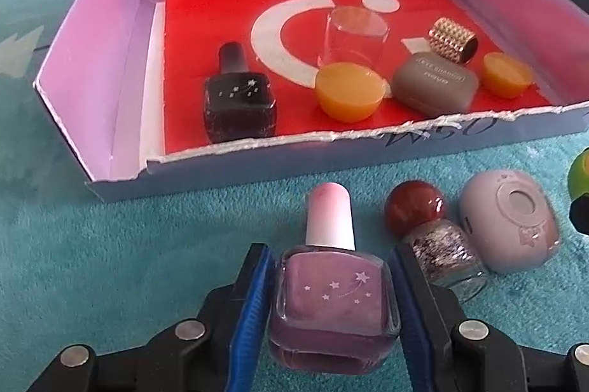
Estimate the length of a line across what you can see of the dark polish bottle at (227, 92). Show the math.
True span ~ 3.1 cm
Edges: (204, 95), (269, 87)
Span in pixels = sqrt((269 - 204)**2 + (95 - 87)**2) = 65 px
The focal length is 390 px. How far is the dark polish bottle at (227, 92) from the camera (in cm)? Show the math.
Depth = focal length * true span / span in pixels = 390 * 3.1 / 65 = 18.6 cm
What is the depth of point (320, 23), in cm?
28.1
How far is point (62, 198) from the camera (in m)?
0.153
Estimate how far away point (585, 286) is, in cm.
15.6
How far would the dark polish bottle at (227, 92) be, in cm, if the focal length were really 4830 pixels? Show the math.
Depth = focal length * true span / span in pixels = 4830 * 3.1 / 65 = 230.4 cm
